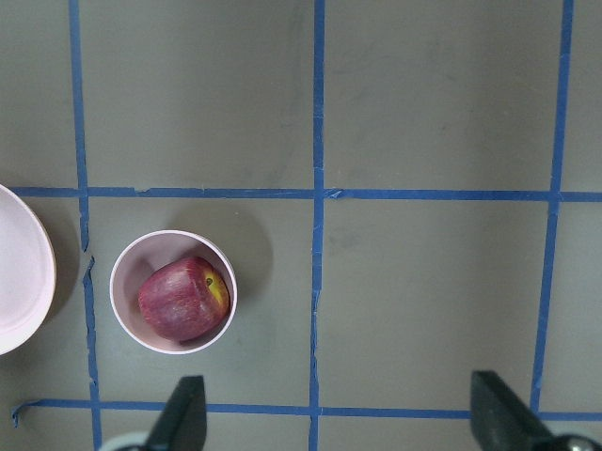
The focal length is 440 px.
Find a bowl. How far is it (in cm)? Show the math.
Pixel: (155, 249)
Opposite edges: (110, 292), (236, 292)
Size in pixels = 236 - 110 = 126 px
Real size: about 11.7 cm
Distance from the camera = focal length * real size / size in pixels = 440 * 11.7 / 126 = 40.9 cm
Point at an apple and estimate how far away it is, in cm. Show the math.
Pixel: (184, 296)
Opposite edges: (145, 319), (223, 280)
Size in pixels = sqrt((223 - 145)^2 + (319 - 280)^2) = 87 px
Real size: about 7.8 cm
Distance from the camera = focal length * real size / size in pixels = 440 * 7.8 / 87 = 39.4 cm
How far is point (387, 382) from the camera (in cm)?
47.3
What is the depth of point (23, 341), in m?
0.45
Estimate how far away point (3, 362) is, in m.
0.48
